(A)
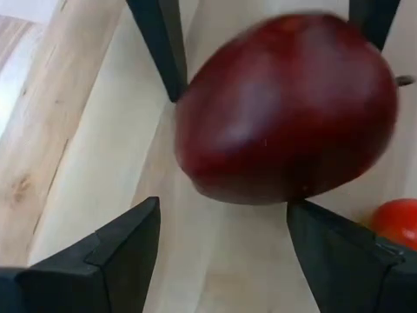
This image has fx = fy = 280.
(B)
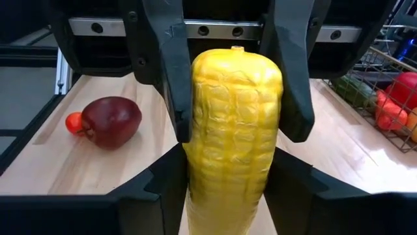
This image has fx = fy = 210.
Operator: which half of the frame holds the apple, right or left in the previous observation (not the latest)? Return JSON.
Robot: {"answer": "right"}
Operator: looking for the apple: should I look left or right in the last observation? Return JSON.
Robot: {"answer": "left"}
